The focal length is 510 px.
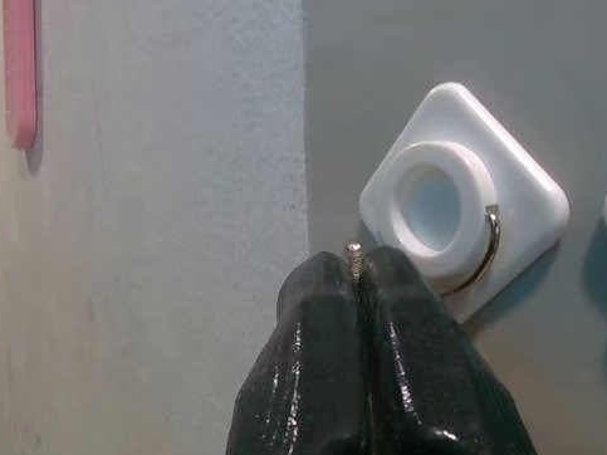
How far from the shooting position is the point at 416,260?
0.379 feet

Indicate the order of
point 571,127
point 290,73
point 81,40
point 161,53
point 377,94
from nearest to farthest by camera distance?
point 571,127, point 377,94, point 290,73, point 161,53, point 81,40

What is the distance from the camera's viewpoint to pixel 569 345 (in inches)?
3.64

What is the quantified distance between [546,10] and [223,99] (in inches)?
5.52

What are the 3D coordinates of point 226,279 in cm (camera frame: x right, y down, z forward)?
(-3.2, 2.2, 21.0)

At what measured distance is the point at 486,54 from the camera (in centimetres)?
10.6

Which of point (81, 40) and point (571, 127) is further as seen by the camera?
point (81, 40)

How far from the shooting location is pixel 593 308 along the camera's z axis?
9.0 centimetres

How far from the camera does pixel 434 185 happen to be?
0.12m

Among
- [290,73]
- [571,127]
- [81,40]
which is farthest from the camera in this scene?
[81,40]

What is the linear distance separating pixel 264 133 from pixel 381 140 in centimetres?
6.5

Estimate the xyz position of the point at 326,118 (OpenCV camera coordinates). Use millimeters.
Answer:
(7, -33, 156)

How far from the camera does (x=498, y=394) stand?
0.06 meters

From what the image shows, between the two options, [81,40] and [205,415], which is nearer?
[205,415]

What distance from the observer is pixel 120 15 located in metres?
0.31

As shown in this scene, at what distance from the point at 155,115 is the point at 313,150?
0.14 metres

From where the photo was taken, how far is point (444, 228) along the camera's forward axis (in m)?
0.11

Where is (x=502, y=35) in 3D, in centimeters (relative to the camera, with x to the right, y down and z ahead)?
(4.0, -3.9, 10.3)

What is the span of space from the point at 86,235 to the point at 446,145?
0.34 metres

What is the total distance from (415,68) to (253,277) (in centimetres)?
10.2

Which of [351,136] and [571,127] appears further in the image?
[351,136]

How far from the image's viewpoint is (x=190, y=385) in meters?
0.24
